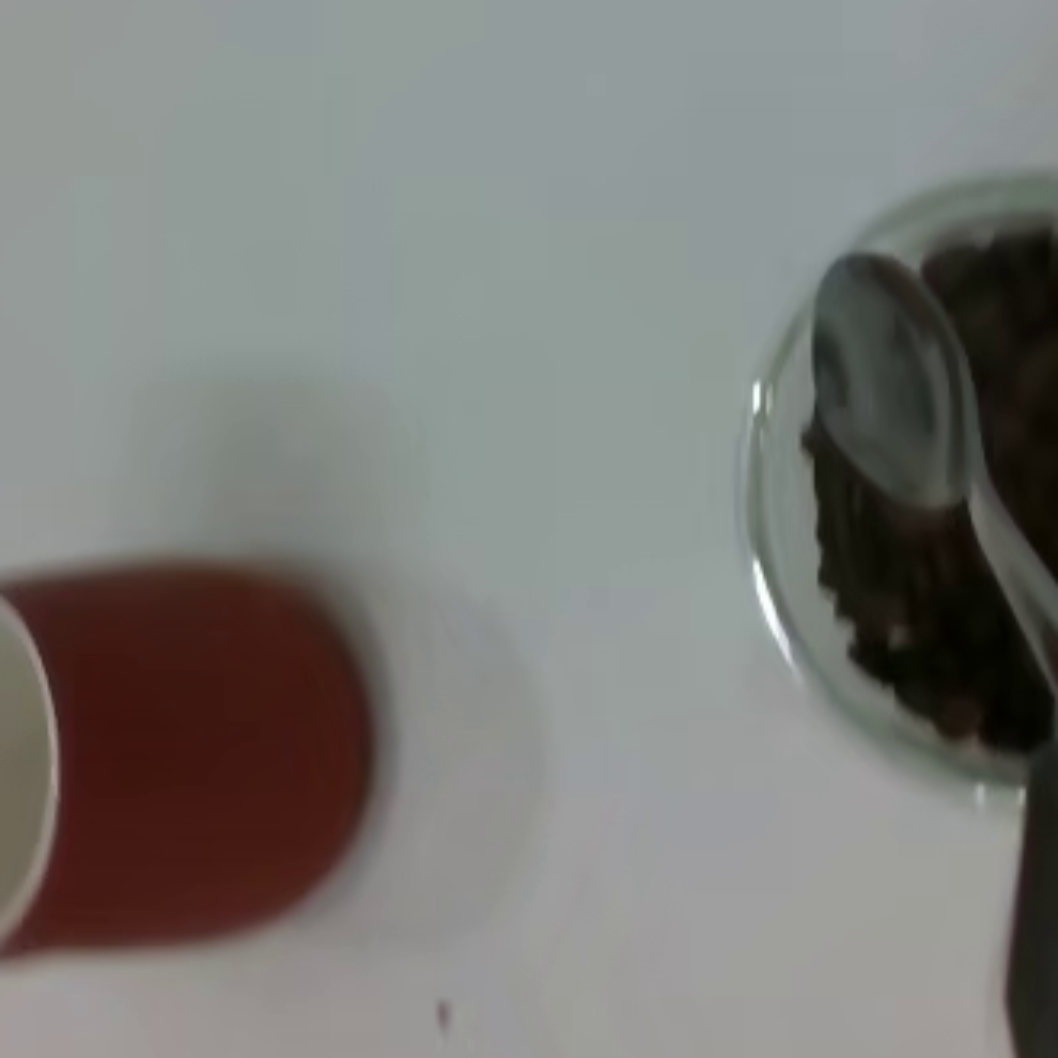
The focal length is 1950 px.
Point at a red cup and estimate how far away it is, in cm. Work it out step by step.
Pixel: (123, 755)
Edge pixels: (107, 571), (139, 945)
Apparent size = √((139 - 107)² + (945 - 571)²) = 375 px
Real size ≈ 8.1 cm
Depth = focal length · real size / apparent size = 1950 · 8.1 / 375 = 42.1 cm
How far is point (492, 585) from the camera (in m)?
0.437
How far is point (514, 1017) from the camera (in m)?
0.420
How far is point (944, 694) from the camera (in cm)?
27.6
